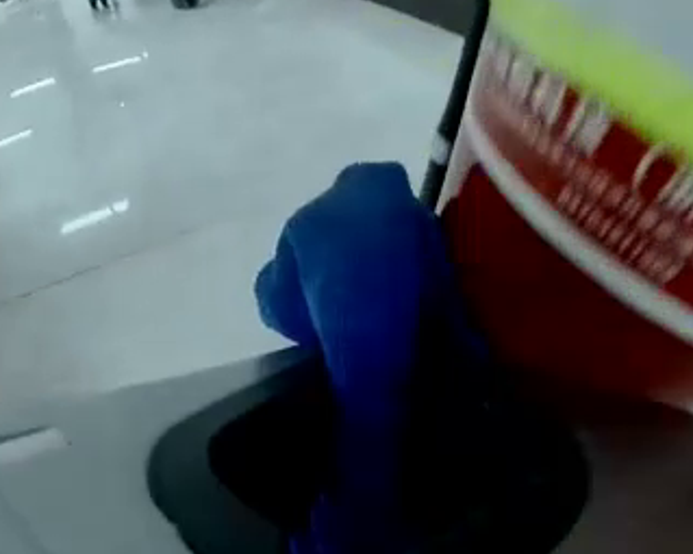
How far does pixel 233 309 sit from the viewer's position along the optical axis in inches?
6.23

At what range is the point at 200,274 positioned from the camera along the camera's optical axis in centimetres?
16.9

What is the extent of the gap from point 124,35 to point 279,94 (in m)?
0.414

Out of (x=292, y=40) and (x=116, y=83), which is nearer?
(x=116, y=83)

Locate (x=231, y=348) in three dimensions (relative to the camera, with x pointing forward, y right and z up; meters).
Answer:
(0.148, -0.051, -0.033)

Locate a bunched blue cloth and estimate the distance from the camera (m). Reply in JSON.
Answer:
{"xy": [353, 331], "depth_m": 0.089}

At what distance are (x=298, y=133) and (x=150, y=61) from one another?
11.27 inches

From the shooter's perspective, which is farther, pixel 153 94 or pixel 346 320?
pixel 153 94

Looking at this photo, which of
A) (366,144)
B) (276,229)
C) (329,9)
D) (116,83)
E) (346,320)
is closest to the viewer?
(346,320)

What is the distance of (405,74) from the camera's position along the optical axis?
12.40 inches

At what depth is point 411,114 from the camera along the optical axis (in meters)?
0.265

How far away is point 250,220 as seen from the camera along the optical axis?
0.627 feet

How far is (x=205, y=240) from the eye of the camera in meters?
0.182

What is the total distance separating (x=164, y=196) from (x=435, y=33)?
46.9 centimetres

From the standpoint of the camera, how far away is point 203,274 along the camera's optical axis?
16.9 centimetres

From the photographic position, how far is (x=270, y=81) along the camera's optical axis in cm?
30.2

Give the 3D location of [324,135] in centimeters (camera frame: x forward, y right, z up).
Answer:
(24.4, -1.9, 11.1)

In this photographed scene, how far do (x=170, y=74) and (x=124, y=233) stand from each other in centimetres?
25.4
